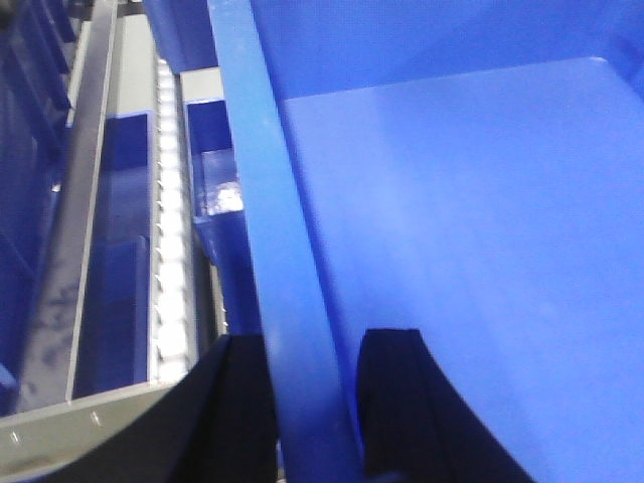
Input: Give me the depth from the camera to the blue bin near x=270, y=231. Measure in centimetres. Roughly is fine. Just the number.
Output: 12
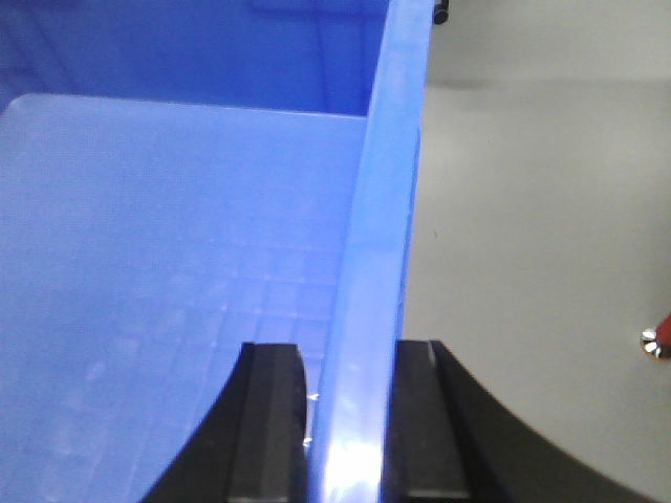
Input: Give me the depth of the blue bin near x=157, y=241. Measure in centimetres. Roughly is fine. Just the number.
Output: 30
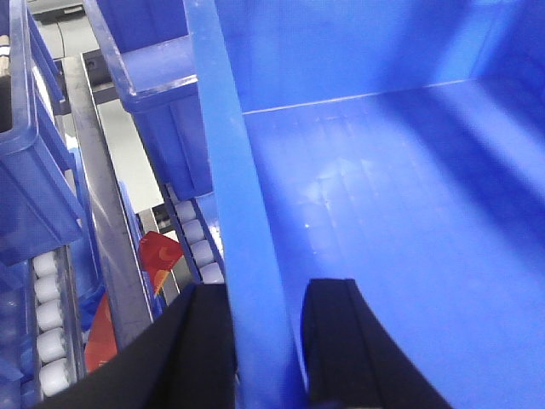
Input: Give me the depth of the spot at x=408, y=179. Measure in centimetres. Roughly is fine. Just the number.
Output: 35
